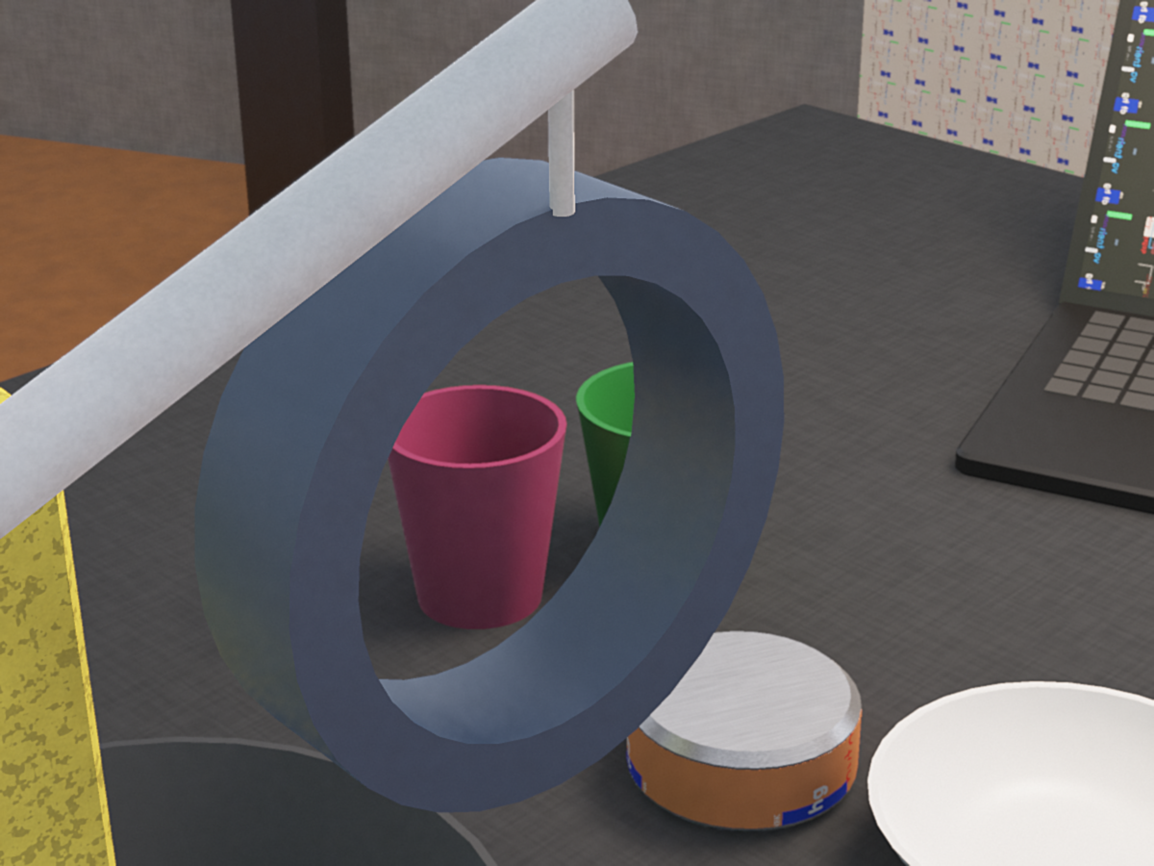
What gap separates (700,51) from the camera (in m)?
3.760

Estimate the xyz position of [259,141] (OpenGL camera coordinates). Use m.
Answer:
(-0.572, 0.524, -3.559)

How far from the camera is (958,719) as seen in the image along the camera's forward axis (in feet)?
2.357

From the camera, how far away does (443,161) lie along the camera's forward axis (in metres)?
0.254

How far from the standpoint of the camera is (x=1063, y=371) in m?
1.012

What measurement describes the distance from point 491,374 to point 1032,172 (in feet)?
1.546

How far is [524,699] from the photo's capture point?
32.3cm

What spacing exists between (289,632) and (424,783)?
42mm

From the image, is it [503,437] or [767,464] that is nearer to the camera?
[767,464]

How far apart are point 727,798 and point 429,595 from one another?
184 millimetres

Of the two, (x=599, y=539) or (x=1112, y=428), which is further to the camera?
(x=1112, y=428)

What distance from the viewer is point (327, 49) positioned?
335.9cm

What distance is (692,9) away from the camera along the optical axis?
3729 mm

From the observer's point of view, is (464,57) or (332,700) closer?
(464,57)

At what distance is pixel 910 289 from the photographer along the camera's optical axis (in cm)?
114.6

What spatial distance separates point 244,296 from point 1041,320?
2.999ft

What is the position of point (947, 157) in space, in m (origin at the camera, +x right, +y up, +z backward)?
(0.254, 0.189, -1.355)

